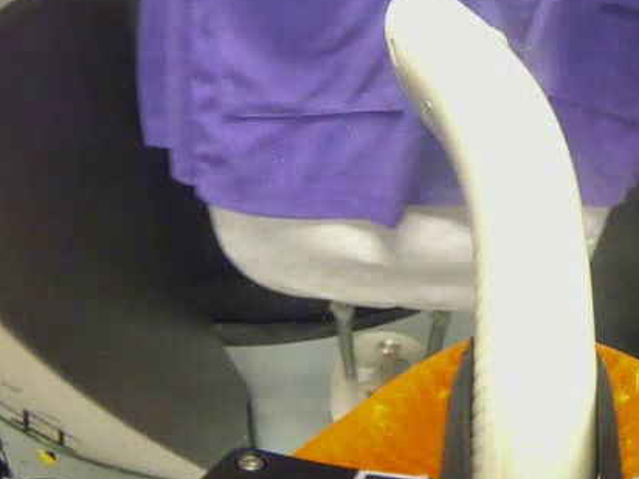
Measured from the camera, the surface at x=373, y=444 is 10.3 cm away.
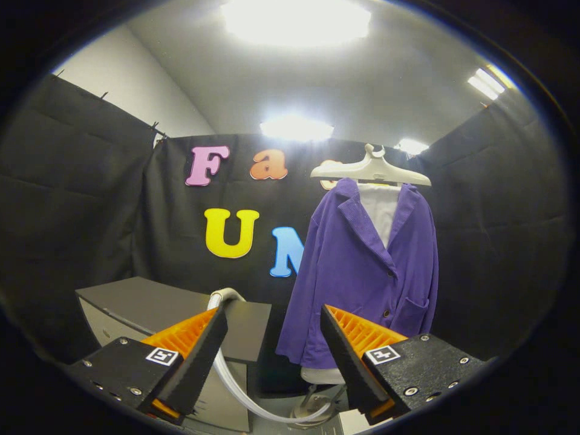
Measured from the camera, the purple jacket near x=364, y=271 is 43.7 cm away.
